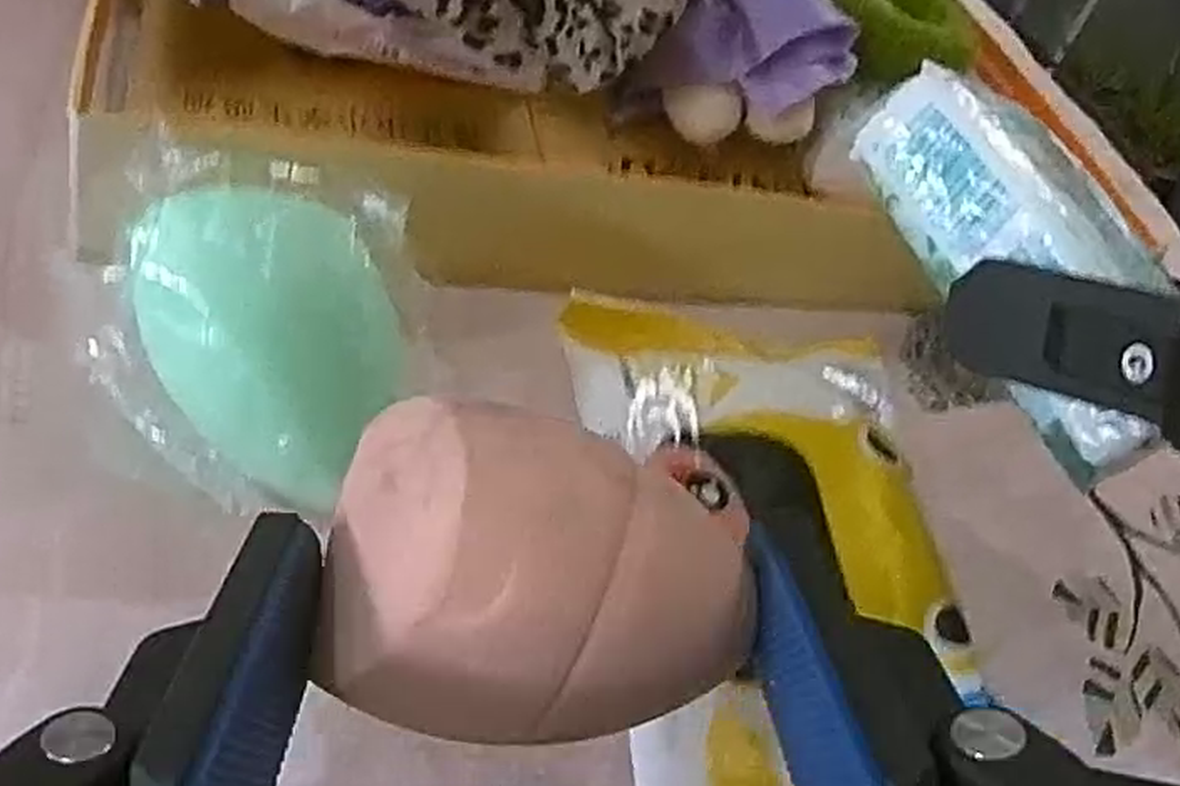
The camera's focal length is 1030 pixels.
Input: Pushing the wrapped green sponge at (262,339) over toward the peach egg-shaped sponge at (530,599): right or left, camera view?
Output: right
Input: From the camera's view, which side of the yellow packet at (788,423) faces away from the peach egg-shaped sponge at (530,599), left or right, so a sideways reach there won't hit the peach egg-shaped sponge at (530,599)?
Output: right
Input: To bring the wrapped green sponge at (262,339) into the middle of the view after focusing on the yellow packet at (788,423), should I tell the operator to pan right or left?
Output: left
Input: If a point cloud filter discards everything nearer than a cutoff distance, which of the yellow packet at (788,423) or the peach egg-shaped sponge at (530,599) could survive while the other is cut?
Output: the yellow packet
Input: In a depth visualization where nearer surfaces are drawn brighter, which would appear brighter, the yellow packet at (788,423) or the peach egg-shaped sponge at (530,599)?
Output: the peach egg-shaped sponge
